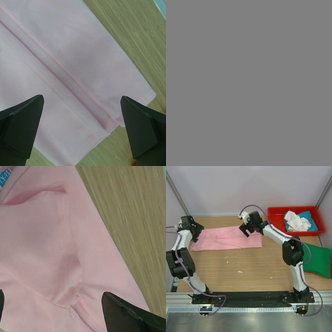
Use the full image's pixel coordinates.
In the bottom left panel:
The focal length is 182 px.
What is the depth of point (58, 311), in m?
0.306
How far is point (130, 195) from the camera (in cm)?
29.7
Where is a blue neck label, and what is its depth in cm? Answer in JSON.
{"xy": [2, 178], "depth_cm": 20.4}
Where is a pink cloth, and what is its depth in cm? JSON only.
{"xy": [49, 268], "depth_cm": 27.1}
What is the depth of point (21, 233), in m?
0.236
